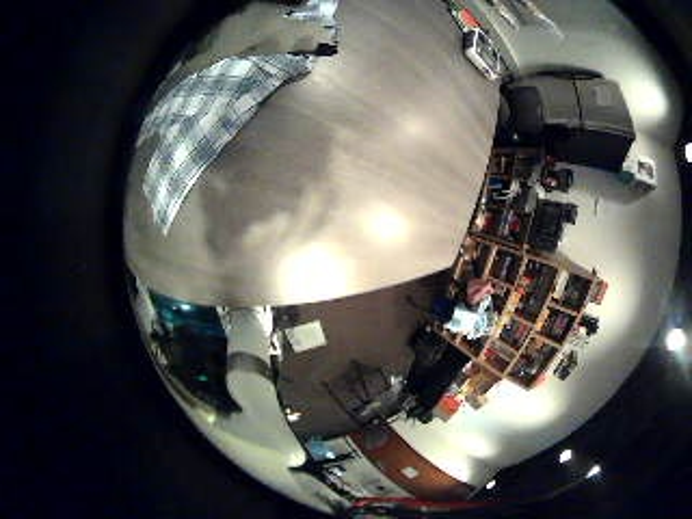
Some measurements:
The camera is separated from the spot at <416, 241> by 0.39 meters.
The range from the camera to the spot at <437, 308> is 1.85 meters.
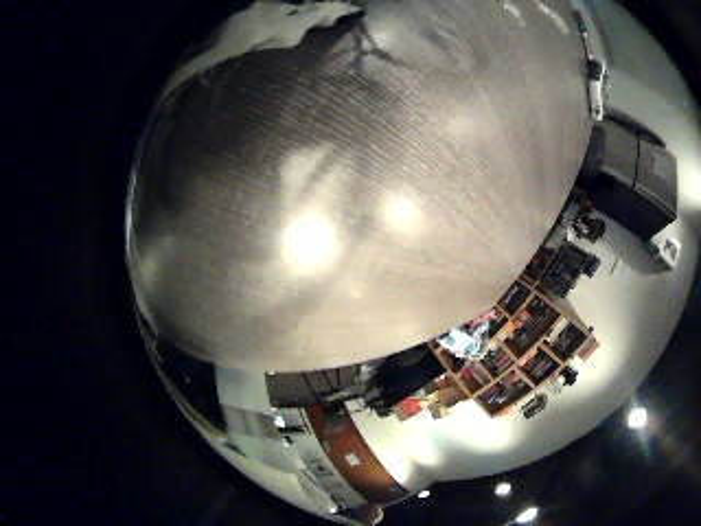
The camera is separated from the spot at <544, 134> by 0.15 meters.
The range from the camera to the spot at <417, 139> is 0.08 meters.
